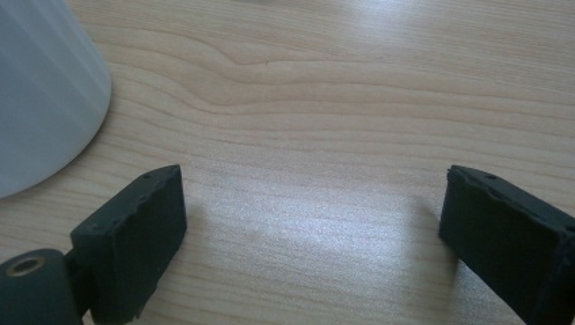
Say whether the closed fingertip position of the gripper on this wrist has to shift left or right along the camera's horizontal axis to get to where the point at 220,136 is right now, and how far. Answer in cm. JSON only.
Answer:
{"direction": "left", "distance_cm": 3.5}

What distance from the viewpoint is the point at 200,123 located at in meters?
0.120

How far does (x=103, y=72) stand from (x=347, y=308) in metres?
0.127

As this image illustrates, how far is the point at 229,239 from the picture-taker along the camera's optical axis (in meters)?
0.099

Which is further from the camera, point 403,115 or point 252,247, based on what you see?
point 403,115

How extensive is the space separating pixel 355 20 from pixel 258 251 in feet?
0.401

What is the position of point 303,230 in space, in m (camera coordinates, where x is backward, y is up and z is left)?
(-0.100, -0.023, -0.006)

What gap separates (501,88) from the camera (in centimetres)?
12.8

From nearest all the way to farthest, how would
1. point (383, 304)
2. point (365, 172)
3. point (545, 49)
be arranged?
point (383, 304), point (365, 172), point (545, 49)

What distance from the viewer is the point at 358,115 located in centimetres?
12.2

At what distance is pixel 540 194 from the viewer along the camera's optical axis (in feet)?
0.347

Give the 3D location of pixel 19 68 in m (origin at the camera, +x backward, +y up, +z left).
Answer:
(-0.080, 0.026, 0.073)

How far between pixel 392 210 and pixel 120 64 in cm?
13.4

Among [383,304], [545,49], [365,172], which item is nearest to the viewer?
[383,304]

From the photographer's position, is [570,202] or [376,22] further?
[376,22]

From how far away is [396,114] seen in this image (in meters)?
0.122

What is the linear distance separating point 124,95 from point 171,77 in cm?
2.1

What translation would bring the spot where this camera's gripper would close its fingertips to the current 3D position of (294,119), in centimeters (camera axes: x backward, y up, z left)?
(-0.8, 2.6, 0.5)

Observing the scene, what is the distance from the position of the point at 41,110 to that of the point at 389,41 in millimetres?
143

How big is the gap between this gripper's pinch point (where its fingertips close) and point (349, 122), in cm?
3.1

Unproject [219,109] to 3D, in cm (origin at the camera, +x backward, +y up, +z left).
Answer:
(-12.3, 2.3, 2.8)

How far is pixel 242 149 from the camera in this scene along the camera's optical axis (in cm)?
11.4

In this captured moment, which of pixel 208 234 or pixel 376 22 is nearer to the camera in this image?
pixel 208 234

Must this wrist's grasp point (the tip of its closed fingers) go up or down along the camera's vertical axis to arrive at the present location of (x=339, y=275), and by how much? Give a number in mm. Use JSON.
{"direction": "down", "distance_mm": 28}

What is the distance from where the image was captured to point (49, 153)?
0.324 feet

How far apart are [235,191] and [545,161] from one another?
118mm

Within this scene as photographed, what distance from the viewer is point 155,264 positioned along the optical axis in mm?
71
